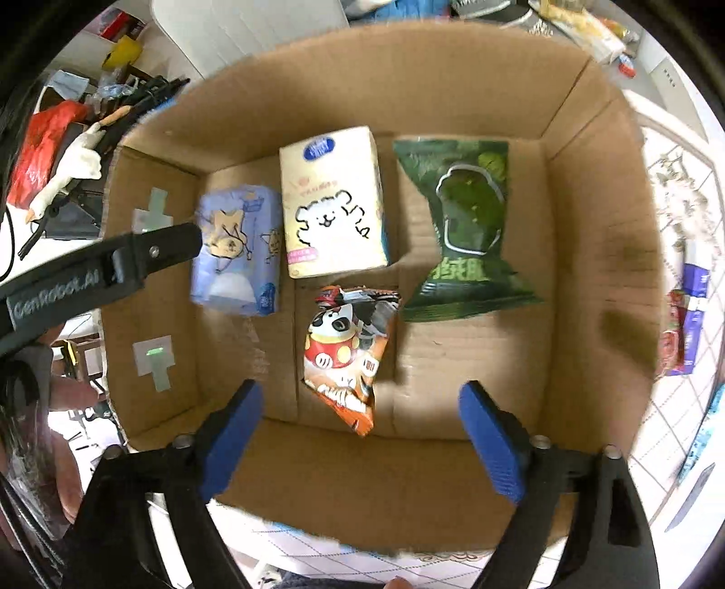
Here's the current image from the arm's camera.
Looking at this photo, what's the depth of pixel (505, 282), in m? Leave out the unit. 0.146
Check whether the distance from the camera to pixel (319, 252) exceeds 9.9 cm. Yes.
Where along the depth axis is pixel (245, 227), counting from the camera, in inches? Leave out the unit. 6.2
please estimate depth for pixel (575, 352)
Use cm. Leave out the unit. 12.4
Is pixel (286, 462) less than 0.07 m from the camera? No.
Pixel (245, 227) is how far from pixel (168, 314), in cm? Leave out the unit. 10.3
